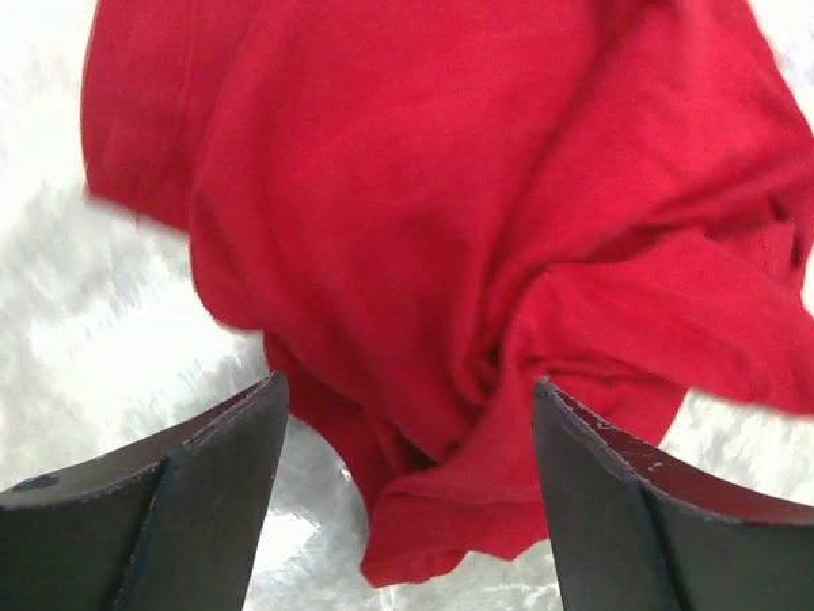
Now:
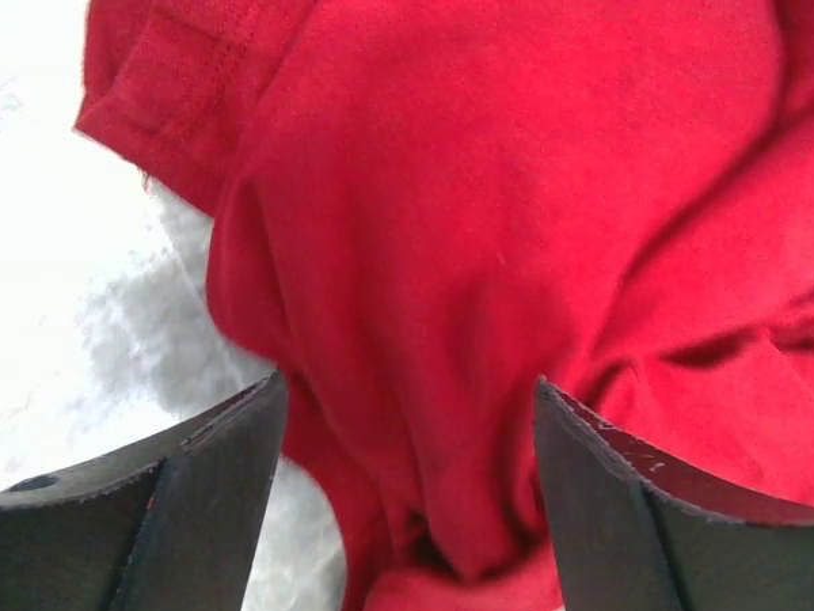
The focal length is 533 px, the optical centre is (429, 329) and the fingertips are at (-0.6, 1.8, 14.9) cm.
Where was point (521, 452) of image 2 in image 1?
[453, 344]
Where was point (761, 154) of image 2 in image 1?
[600, 71]
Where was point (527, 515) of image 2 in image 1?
[470, 394]
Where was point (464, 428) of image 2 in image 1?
[404, 342]
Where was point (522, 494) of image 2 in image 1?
[462, 378]
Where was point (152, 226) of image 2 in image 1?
[150, 252]
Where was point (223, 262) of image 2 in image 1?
[200, 263]
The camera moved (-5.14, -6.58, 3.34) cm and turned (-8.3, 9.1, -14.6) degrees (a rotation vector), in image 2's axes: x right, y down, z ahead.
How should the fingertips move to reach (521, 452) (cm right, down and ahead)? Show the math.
Match in image 1: (453, 344)
Lens distortion: small
Without the rotation = (453, 344) rotated by (8.3, -9.1, 14.6) degrees = (374, 262)
Parallax in y = 262 − 452 = -190 px
Pixels from centre = 262 − 329 = -67 px
Depth = (focal length × move down − pixels from centre × move ahead) / parallax = (533 × (-6.58) − (-67) × 3.34) / (-190) = (-3507.14 − (-223.78)) / (-190) = -3283.36 / (-190) = 17.3 cm
Right of the camera = (x − centre x) × depth / focal length = (521 − 429) × 17.3 / 533 = 3.0 cm
Down from the camera = (y − centre y) × depth / focal length = (452 − 329) × 17.3 / 533 = 4.0 cm
Offset = (right, down, depth) − fingertips = (3.0, 4.0, 17.3) − (-0.6, 1.8, 14.9) = (3.6, 2.2, 2.4) cm
Is that point where the fingertips would close? no
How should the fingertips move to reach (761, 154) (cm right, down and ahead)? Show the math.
Match in image 1: (600, 71)
Lens distortion: small
Without the rotation = (600, 71) rotated by (8.3, -9.1, 14.6) degrees = (591, 28)
Parallax in x = 591 − 761 = -170 px
Pixels from centre = 591 − 429 = 162 px
Depth = (focal length × move right − pixels from centre × move ahead) / parallax = (533 × (-5.14) − 162 × 3.34) / (-170) = (-2739.62 − 541.08) / (-170) = -3280.7 / (-170) = 19.3 cm
Right of the camera ≈ 12.2 cm
Down from the camera ≈ -6.4 cm
Offset = (right, down, depth) − fingertips = (12.2, -6.4, 19.3) − (-0.6, 1.8, 14.9) = (12.8, -8.2, 4.4) cm
Is that point where the fingertips would close? no
